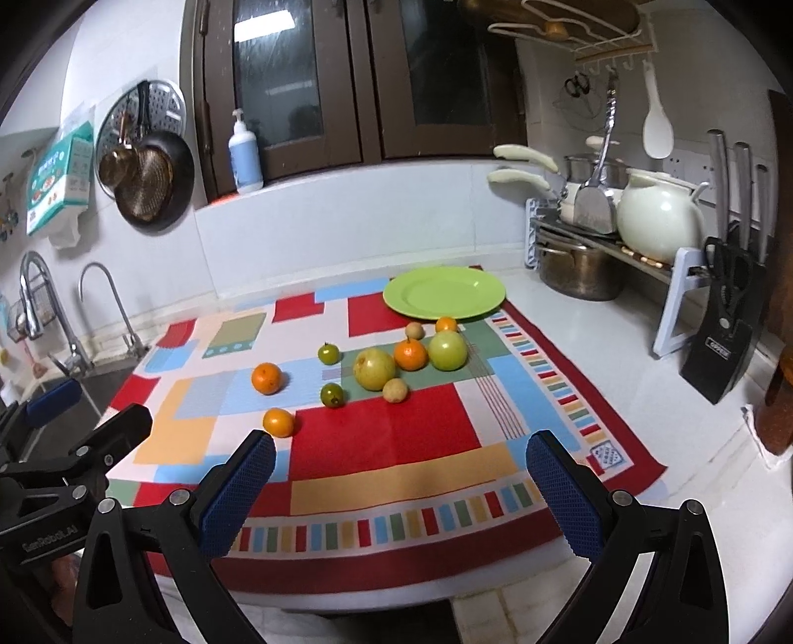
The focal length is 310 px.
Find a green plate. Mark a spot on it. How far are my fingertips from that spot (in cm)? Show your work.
Where the fingertips would meet: at (403, 424), depth ~ 12.9 cm
Green plate: at (436, 292), depth ~ 57.3 cm
Forward = object depth - fingertip depth = 57.3 - 12.9 = 44.4 cm
Right of the fingertips ~ 6.6 cm
Down from the fingertips ~ -12.9 cm
Total distance = sqrt(forward**2 + right**2 + down**2) = sqrt(44.4**2 + 6.6**2 + (-12.9)**2) = 46.7 cm
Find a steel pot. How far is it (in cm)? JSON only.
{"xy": [574, 269], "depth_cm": 49.4}
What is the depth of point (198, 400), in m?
0.366
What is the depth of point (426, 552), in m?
0.190
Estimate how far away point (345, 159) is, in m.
0.568
